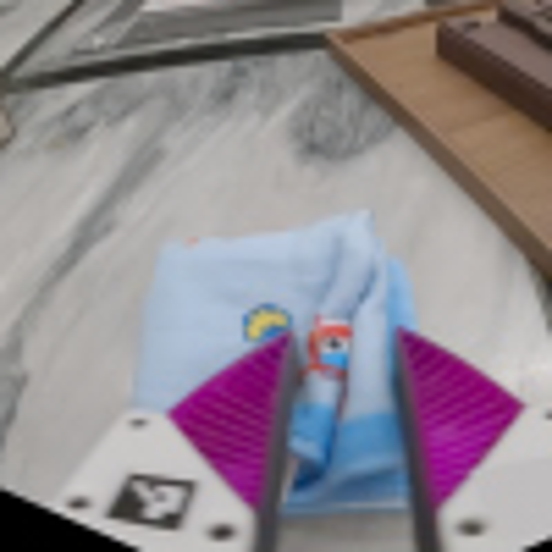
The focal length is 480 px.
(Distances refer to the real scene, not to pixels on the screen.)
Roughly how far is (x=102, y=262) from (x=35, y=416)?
0.379ft

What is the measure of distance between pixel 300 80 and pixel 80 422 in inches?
13.18

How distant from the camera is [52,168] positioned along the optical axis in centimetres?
38.5

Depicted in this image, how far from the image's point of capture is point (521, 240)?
0.814 ft

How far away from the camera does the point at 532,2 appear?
0.364m

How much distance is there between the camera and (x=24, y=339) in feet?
0.902

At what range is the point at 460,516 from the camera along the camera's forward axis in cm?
7.5

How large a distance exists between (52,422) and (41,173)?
23.7 centimetres

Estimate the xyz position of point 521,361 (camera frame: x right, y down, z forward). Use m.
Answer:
(0.117, 0.048, 0.215)

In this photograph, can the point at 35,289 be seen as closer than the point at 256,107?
Yes

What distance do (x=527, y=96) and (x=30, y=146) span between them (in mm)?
443

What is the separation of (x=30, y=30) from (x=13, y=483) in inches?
29.57

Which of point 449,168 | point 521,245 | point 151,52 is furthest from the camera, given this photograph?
point 151,52

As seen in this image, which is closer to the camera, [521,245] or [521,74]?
[521,245]

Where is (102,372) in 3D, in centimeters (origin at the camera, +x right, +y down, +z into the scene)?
(-9.6, 5.8, 25.4)

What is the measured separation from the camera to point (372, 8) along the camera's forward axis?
1.605 ft

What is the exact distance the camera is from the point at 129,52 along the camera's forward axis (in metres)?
0.509

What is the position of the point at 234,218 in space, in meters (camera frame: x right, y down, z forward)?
(-0.027, -0.037, 0.312)

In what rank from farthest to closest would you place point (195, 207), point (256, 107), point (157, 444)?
point (256, 107), point (195, 207), point (157, 444)

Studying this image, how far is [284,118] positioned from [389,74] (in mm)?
102

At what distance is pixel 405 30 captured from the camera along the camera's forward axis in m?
0.426

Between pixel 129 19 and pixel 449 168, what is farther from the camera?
pixel 129 19

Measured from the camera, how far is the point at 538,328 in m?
0.223
